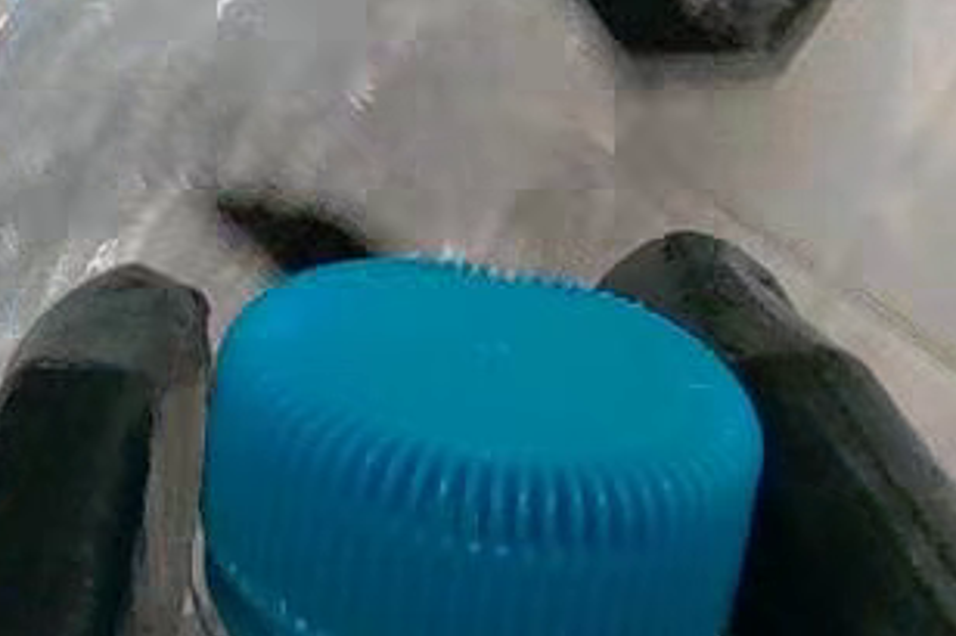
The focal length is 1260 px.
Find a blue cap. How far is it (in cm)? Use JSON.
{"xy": [482, 491], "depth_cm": 6.1}
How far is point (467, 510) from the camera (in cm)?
6.1
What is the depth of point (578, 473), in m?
0.062
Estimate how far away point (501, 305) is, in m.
0.078
